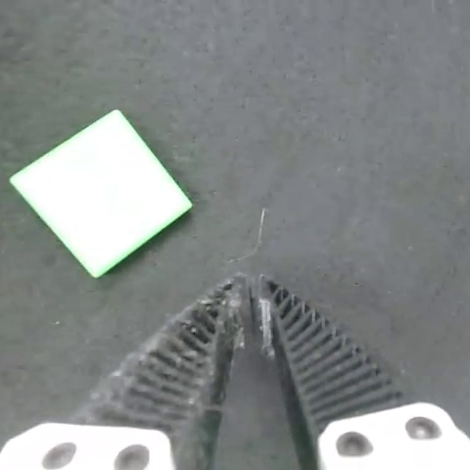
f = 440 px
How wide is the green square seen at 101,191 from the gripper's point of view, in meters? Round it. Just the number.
0.04

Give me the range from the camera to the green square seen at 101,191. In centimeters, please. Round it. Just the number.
13

